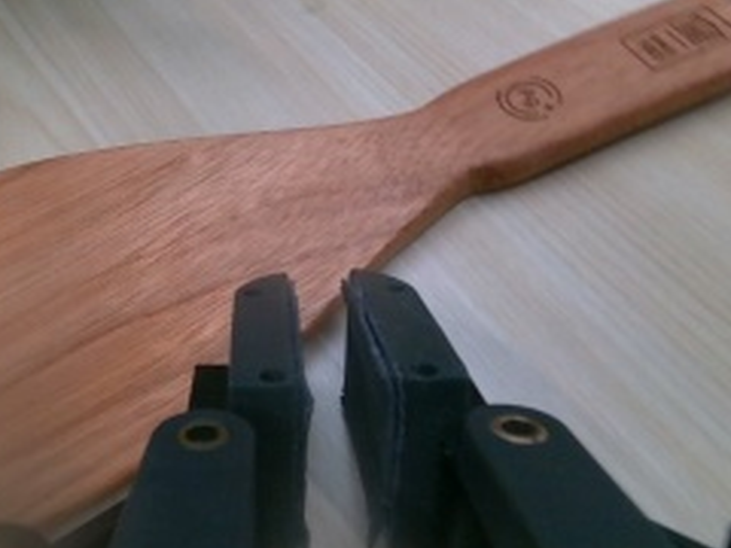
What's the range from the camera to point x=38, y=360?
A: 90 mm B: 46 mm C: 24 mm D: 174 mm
A: 90 mm
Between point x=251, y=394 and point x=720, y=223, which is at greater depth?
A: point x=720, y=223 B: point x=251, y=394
A: point x=720, y=223
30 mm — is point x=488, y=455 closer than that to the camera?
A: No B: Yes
A: No
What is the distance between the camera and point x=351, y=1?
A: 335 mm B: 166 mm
B: 166 mm
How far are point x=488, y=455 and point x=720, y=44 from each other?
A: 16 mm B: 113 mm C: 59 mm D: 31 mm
B: 113 mm
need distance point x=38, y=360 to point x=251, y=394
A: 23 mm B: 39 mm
B: 39 mm
